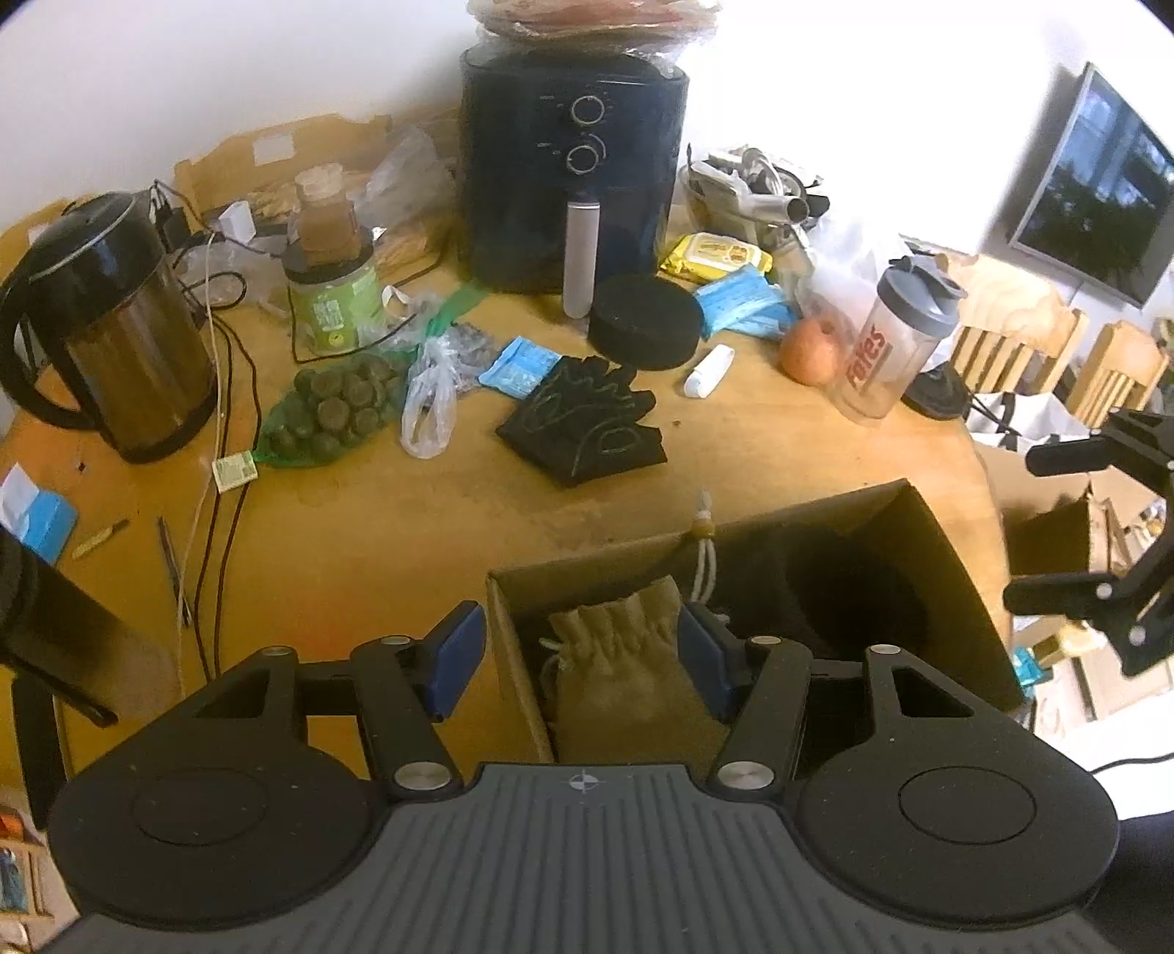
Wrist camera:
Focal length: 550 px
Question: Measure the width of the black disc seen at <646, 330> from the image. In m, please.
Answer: 0.124 m, roughly.

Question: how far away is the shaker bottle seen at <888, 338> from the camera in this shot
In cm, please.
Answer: Estimated at 46.6 cm.

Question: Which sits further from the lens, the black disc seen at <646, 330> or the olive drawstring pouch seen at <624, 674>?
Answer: The black disc.

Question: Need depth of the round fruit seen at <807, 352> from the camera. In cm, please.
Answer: Close to 55.2 cm.

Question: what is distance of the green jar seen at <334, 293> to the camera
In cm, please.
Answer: It's roughly 47.8 cm from the lens.

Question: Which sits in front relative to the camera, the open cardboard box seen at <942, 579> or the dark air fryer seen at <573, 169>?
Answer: That's the open cardboard box.

